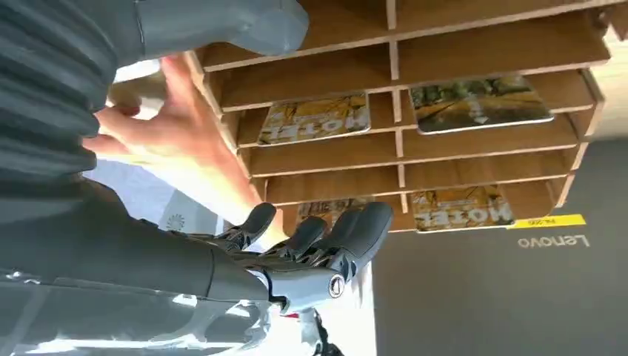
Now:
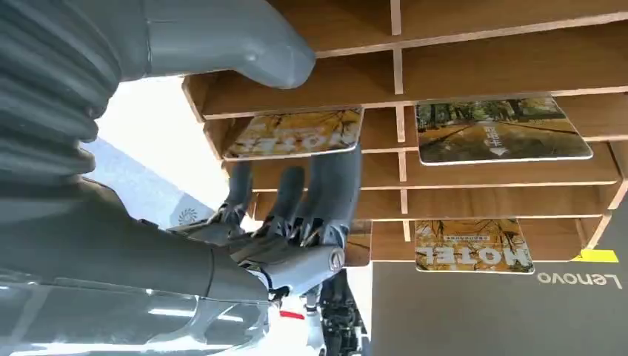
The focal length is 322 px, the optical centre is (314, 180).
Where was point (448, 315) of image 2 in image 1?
[442, 283]
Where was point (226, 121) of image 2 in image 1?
[239, 113]
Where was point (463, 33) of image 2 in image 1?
[447, 25]
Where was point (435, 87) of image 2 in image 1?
[425, 72]
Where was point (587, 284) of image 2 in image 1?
[560, 245]
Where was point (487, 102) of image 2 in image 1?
[469, 83]
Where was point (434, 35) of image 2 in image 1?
[423, 29]
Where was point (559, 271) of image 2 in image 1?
[536, 236]
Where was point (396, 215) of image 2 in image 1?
[395, 189]
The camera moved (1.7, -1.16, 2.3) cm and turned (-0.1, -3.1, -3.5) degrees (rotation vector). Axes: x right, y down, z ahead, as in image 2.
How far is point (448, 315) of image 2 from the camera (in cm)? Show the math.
Match in image 1: (442, 283)
Lens distortion: small
Corrected for the turn = (442, 283) rotated by (0.1, 3.1, 3.5) degrees = (456, 293)
Shift in y = 293 - 315 = -22 px
Pixels from centre = 293 - 180 = 113 px
Depth = (focal length * move down - pixels from centre * move ahead) / shift = (322 * (-1.16) - 113 * 2.3) / (-22) = (-373.52 - 259.9) / (-22) = -633.42 / (-22) = 28.8 cm
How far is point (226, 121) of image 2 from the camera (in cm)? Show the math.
Match in image 1: (239, 113)
Lens distortion: small
Corrected for the turn = (239, 113) rotated by (0.1, 3.1, 3.5) degrees = (261, 109)
Shift in x = 261 - 226 = 35 px
Pixels from centre = 261 - 314 = -53 px
Depth = (focal length * move right - pixels from centre * move ahead) / shift = (322 * 1.7 - (-53) * 2.3) / 35 = (547.4 - (-121.9)) / 35 = 669.3 / 35 = 19.1 cm
